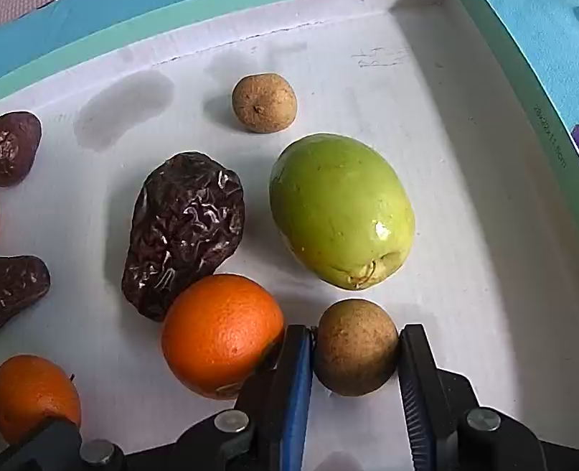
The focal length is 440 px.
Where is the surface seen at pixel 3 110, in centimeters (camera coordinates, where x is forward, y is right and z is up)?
(22.4, -18.1, 7.4)

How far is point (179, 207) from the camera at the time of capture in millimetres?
130

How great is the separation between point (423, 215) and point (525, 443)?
91mm

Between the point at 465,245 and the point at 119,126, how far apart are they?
16.5 centimetres

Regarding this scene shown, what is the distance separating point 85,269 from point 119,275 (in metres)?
0.019

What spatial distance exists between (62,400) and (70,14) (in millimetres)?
289

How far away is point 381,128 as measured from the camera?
164 mm

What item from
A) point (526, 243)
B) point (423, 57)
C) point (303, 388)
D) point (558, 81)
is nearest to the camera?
point (303, 388)

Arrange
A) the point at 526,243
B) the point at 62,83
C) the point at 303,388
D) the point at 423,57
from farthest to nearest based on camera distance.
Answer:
the point at 62,83, the point at 423,57, the point at 526,243, the point at 303,388

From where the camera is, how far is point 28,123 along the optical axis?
7.63 inches

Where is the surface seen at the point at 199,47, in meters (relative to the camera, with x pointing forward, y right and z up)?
(0.211, -0.049, 0.097)

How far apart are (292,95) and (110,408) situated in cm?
13.4

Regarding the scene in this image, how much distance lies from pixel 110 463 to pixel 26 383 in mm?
73

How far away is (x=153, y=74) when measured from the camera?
8.36 inches

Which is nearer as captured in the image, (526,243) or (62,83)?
(526,243)

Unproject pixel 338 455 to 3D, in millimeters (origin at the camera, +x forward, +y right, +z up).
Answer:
(117, 13, -65)

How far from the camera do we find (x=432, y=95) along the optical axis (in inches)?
6.57

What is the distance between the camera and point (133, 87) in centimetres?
21.1

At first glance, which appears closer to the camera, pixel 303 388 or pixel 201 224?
pixel 303 388

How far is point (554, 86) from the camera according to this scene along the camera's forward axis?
153 millimetres

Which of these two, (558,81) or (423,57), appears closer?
(558,81)

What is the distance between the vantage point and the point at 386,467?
113mm

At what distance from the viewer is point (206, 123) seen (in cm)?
18.6
